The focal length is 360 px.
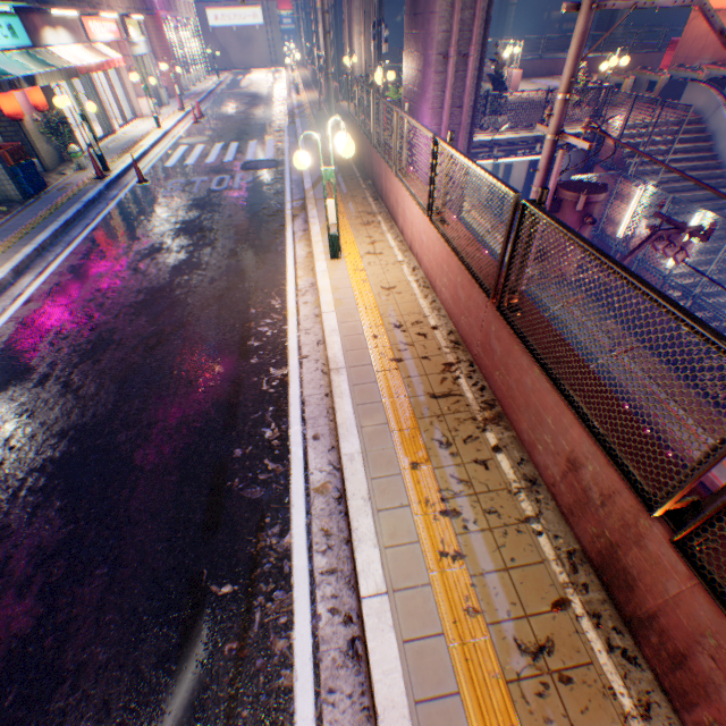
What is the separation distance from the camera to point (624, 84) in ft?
53.7

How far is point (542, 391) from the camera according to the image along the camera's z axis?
3.44 metres

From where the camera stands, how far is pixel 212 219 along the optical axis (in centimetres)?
970

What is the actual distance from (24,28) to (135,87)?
930 cm

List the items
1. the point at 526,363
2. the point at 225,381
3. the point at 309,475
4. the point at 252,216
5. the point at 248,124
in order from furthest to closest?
the point at 248,124 → the point at 252,216 → the point at 225,381 → the point at 309,475 → the point at 526,363

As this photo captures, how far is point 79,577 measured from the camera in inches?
133

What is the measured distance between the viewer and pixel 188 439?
449 cm

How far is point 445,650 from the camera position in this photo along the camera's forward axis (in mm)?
2732

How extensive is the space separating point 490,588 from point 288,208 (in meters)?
9.92

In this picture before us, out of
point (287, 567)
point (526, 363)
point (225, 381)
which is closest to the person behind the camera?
point (287, 567)

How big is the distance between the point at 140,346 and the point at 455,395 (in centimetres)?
498

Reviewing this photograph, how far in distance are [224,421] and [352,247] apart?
4.65 m

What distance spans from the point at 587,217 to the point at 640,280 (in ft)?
17.8

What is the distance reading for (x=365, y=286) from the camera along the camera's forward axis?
6.55 metres

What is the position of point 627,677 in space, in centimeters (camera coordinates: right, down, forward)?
(188, 223, 257)

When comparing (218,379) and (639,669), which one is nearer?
(639,669)

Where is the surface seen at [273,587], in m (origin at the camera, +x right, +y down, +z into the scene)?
(-0.80, 2.02, 3.27)

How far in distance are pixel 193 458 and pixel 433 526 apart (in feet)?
9.30

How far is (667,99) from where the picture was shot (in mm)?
16141

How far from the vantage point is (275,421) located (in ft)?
15.3

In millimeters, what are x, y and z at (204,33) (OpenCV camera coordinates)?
(-18432, -38383, 42281)

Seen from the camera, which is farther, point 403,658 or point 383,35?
point 383,35

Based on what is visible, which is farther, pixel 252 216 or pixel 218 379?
pixel 252 216
